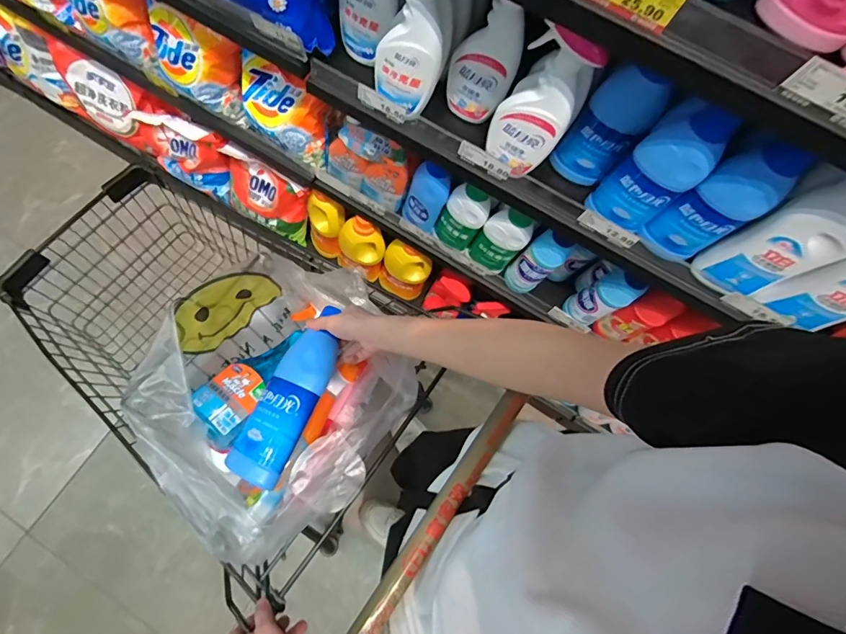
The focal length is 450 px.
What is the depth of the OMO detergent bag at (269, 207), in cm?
125.8
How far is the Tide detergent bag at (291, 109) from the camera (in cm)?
98.5
